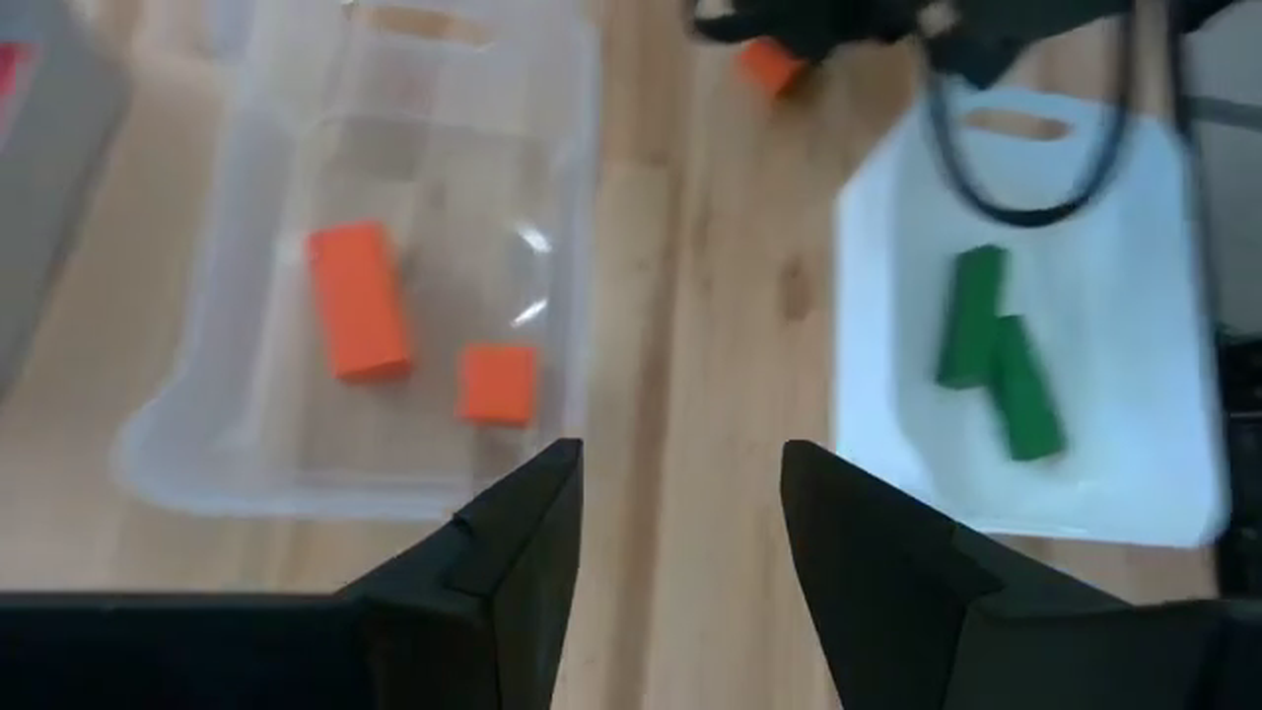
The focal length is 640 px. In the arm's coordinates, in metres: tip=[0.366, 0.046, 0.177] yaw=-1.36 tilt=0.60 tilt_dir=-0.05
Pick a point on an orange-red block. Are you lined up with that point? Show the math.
Orange-red block: at (348, 249)
Where the gripper would land if lowered vertically: (587, 495)
Error right in the image: about -0.103 m
Error up in the image: about 0.098 m
Image right, in the arm's axes = (cos(yaw), sin(yaw)) = (cos(-1.36), sin(-1.36)) = (0.209, -0.978)
Image up, in the arm's axes = (-sin(yaw), cos(yaw)) = (0.978, 0.209)
Move = error right * image right + error up * image up = -0.103 * (0.209, -0.978) + 0.098 * (0.978, 0.209) = (0.074, 0.121) m
Target = tip + move = (0.366, 0.046) + (0.074, 0.121) = (0.440, 0.167) m
Distance to move = sqrt(0.074^2 + 0.121^2) = 0.142 m
Lined up (within 0.02 m)? 0.142 >= 0.02, so no
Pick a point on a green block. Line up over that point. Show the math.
Green block: at (971, 328)
Where the gripper would land if lowered vertically: (587, 495)
Error right in the image: about 0.194 m
Error up in the image: about 0.083 m
Image right, in the arm's axes = (cos(yaw), sin(yaw)) = (cos(-1.36), sin(-1.36)) = (0.209, -0.978)
Image up, in the arm's axes = (-sin(yaw), cos(yaw)) = (0.978, 0.209)
Move = error right * image right + error up * image up = 0.194 * (0.209, -0.978) + 0.083 * (0.978, 0.209) = (0.122, -0.172) m
Target = tip + move = (0.366, 0.046) + (0.122, -0.172) = (0.488, -0.126) m
Distance to move = sqrt(0.122^2 + (-0.172)^2) = 0.211 m
Already lined up (within 0.02 m)? 0.211 >= 0.02, so no
